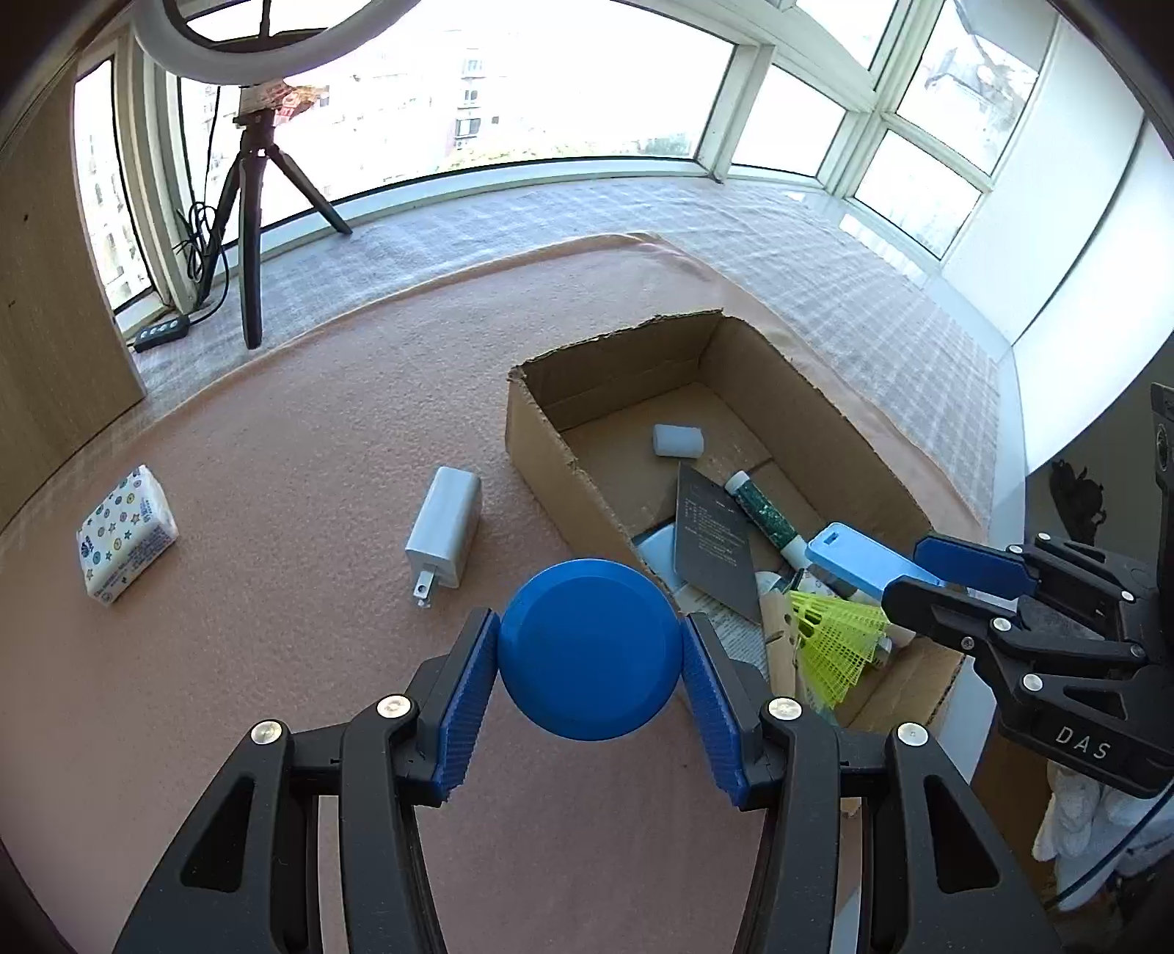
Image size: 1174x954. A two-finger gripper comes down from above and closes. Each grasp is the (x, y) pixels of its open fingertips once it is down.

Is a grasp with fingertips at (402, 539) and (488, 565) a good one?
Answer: Yes

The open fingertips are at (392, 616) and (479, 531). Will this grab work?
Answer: No

